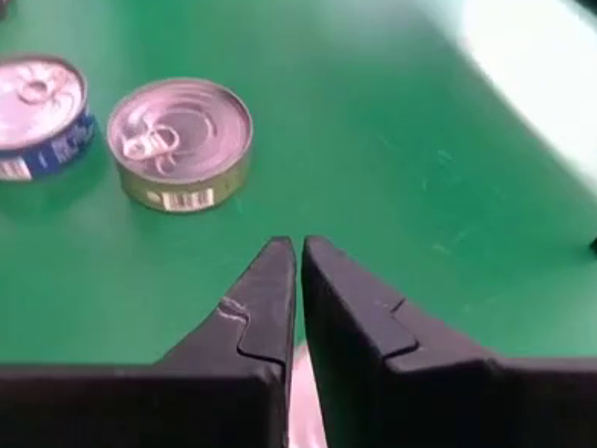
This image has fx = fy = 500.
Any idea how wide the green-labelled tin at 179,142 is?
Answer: 8 centimetres
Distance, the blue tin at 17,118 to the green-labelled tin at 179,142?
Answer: 10 centimetres
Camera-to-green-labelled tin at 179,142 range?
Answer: 29 centimetres
